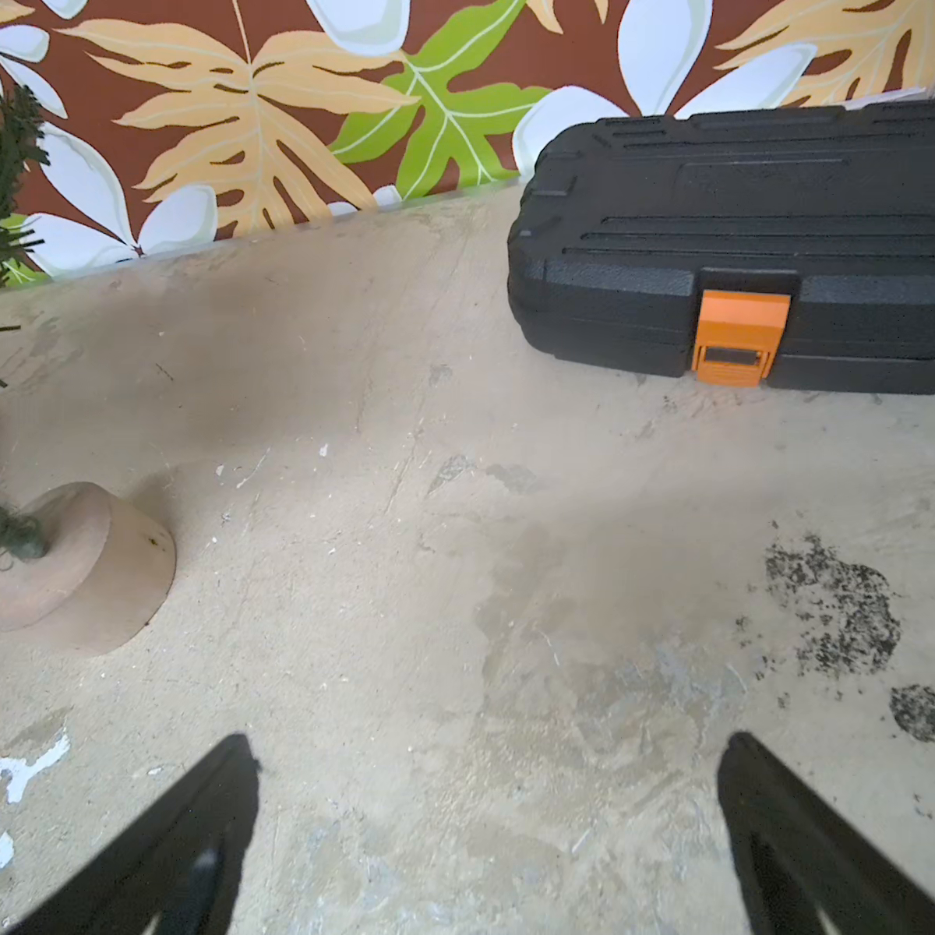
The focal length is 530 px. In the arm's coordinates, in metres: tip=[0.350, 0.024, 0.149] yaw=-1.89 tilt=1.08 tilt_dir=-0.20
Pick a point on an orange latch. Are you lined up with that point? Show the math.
Orange latch: pixel (742, 329)
Where the gripper would land, going straight down: (562, 815)
Error right in the picture: about 0.103 m
Error up in the picture: about 0.177 m
Picture right, in the arm's axes = (cos(yaw), sin(yaw)) = (cos(-1.89), sin(-1.89)) = (-0.314, -0.949)
Picture up, in the arm's axes = (-sin(yaw), cos(yaw)) = (0.949, -0.314)
Move = error right * picture right + error up * picture up = 0.103 * (-0.314, -0.949) + 0.177 * (0.949, -0.314) = (0.136, -0.153) m
New position = tip + move = (0.350, 0.024) + (0.136, -0.153) = (0.486, -0.129) m
Length of the move = sqrt(0.136^2 + (-0.153)^2) = 0.205 m
Lined up (within 0.02 m)? 0.205 >= 0.02, so no
